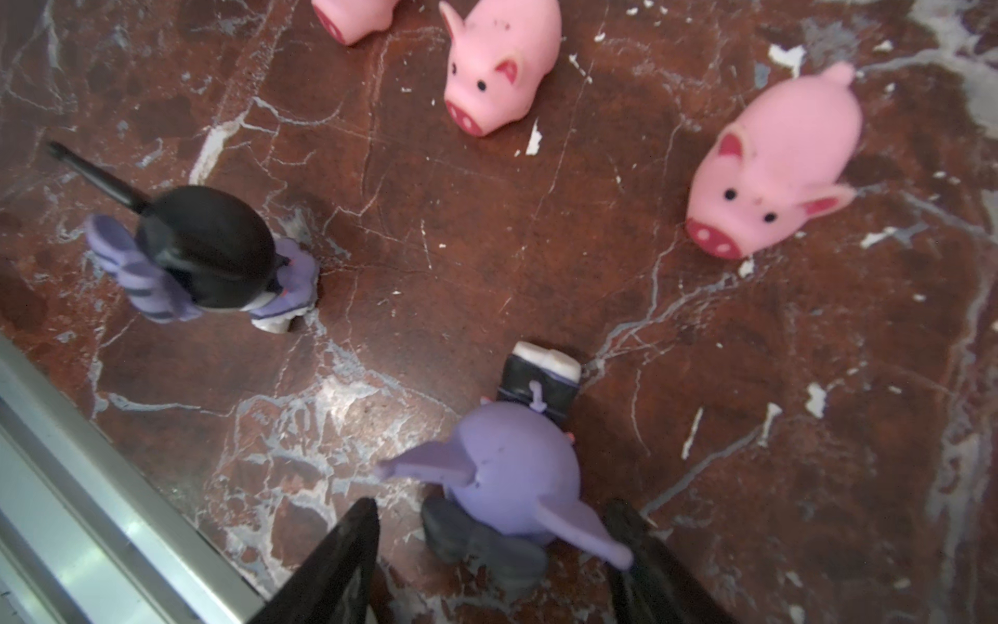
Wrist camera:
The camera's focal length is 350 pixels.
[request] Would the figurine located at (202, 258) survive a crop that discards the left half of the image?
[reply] no
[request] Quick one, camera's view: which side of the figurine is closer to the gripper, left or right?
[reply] right
